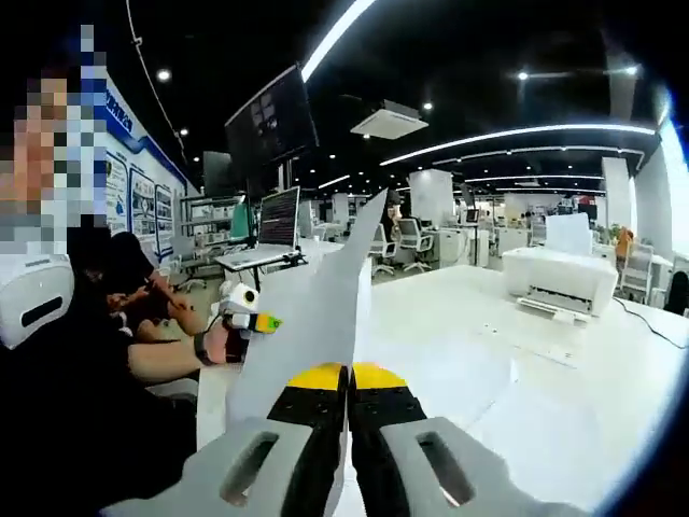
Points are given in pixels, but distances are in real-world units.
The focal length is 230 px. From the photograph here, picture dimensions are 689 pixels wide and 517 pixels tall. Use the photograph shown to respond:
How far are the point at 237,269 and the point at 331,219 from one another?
4.613 metres

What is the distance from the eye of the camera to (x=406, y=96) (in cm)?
252.9

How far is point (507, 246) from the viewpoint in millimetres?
4363

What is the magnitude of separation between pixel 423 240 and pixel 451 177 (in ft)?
9.165

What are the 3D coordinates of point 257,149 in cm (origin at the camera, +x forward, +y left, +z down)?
(83.9, 37.7, -48.4)

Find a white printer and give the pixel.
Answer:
[561, 278]

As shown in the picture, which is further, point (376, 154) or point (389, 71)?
point (376, 154)

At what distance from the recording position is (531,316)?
0.447 metres

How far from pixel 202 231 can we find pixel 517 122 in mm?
6804

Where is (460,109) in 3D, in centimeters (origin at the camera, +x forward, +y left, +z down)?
(263.1, -180.3, -239.4)

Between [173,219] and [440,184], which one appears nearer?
[173,219]

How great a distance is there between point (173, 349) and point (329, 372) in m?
0.427

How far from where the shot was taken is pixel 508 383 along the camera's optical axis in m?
0.253

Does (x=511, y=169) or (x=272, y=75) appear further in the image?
(x=511, y=169)

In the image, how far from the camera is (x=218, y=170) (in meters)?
1.360

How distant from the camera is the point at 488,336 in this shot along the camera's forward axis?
40.6cm

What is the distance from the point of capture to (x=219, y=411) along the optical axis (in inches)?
9.56

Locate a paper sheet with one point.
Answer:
[312, 319]

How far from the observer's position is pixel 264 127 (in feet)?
2.510
